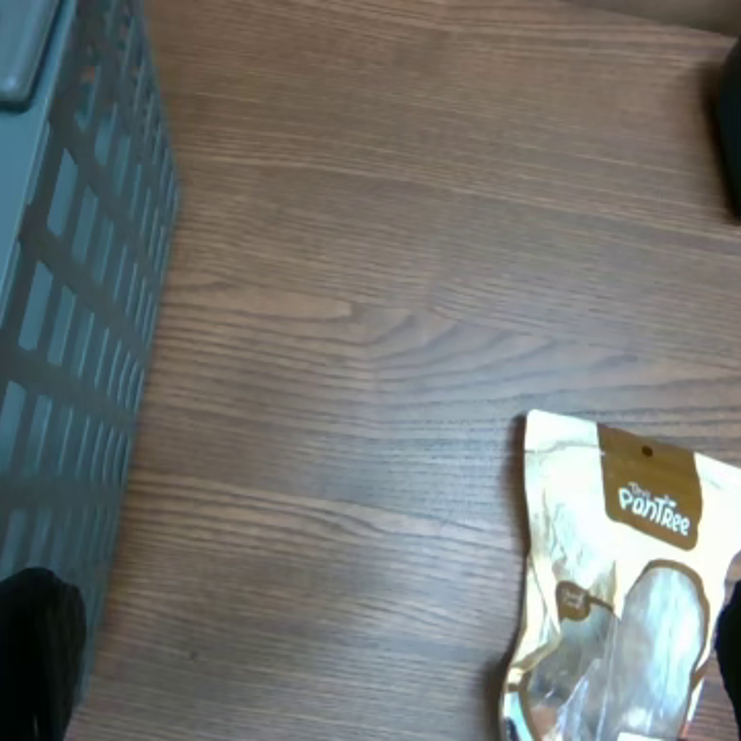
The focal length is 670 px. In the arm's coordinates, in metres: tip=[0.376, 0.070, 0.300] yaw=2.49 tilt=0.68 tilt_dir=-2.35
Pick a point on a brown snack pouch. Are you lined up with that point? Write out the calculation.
Brown snack pouch: at (634, 503)
Going straight down, the gripper lands at: (339, 543)
Error right in the picture ≈ 0.162 m
Error up in the picture ≈ 0.024 m
Picture right, in the arm's axes = (cos(yaw), sin(yaw)) = (cos(2.49), sin(2.49)) = (-0.795, 0.606)
Picture up, in the arm's axes = (-sin(yaw), cos(yaw)) = (-0.606, -0.795)
Move = error right × picture right + error up × picture up = 0.162 × (-0.795, 0.606) + 0.024 × (-0.606, -0.795) = (-0.143, 0.079) m
Goal = tip + move = (0.376, 0.070) + (-0.143, 0.079) = (0.233, 0.149) m
Length of the move = √((-0.143)² + 0.079²) = 0.163 m
Lined up (within 0.02 m)? 0.163 ≥ 0.02, so no
